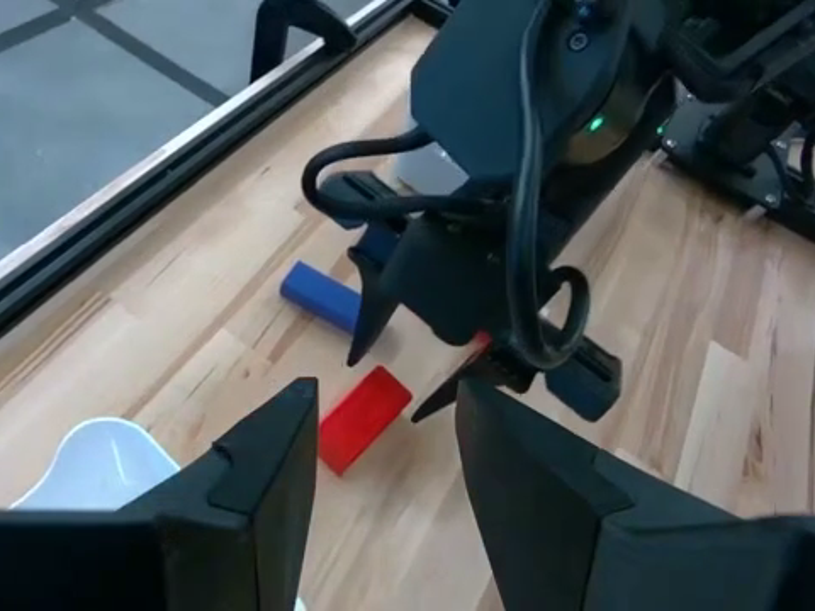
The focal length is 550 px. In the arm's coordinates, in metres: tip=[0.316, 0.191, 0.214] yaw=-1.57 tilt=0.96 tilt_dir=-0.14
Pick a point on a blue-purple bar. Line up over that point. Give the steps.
Blue-purple bar: pixel (321, 294)
Going straight down, the gripper lands at: (286, 579)
Offset right in the picture ≈ 0.011 m
Offset up in the picture ≈ 0.177 m
Picture right, in the arm's axes = (cos(yaw), sin(yaw)) = (cos(-1.57), sin(-1.57)) = (0.001, -1.000)
Picture up, in the arm's axes = (-sin(yaw), cos(yaw)) = (1.000, 0.001)
Move = offset right · picture right + offset up · picture up = 0.011 · (0.001, -1.000) + 0.177 · (1.000, 0.001) = (0.177, -0.011) m
Goal = tip + move = (0.316, 0.191) + (0.177, -0.011) = (0.493, 0.180) m
Distance to move = √(0.177² + (-0.011)²) = 0.177 m
Lined up before the move (within 0.02 m)? 0.177 ≥ 0.02, so no
